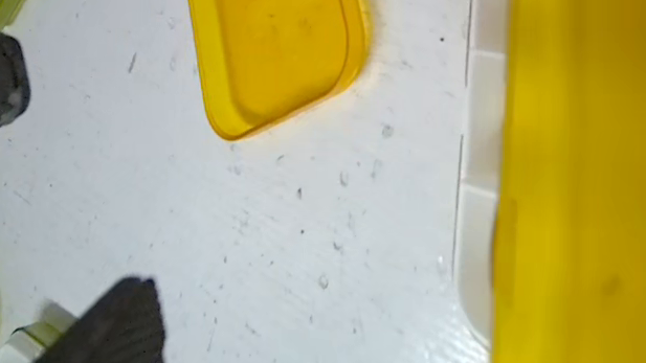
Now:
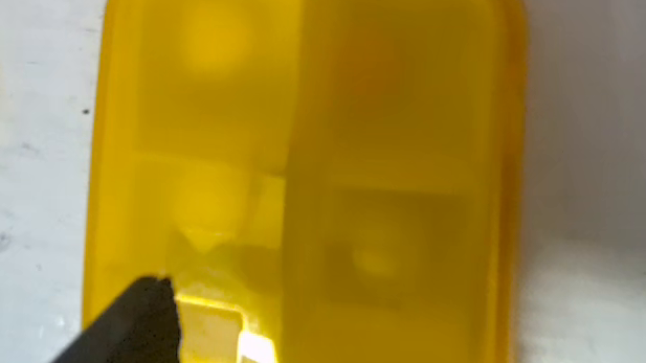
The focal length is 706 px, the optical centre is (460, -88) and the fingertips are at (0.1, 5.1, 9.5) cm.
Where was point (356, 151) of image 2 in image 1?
[623, 40]
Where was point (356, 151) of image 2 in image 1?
[623, 40]
